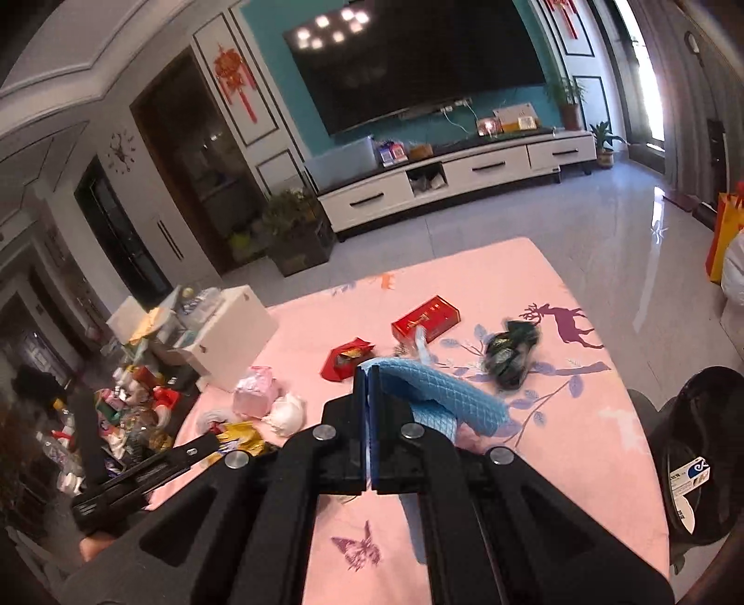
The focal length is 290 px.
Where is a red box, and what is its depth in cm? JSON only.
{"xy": [437, 316], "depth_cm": 41.4}
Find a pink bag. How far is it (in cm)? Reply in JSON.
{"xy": [256, 391], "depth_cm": 39.0}
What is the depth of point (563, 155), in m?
1.445
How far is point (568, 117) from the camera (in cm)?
140.2
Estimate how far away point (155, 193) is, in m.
2.192
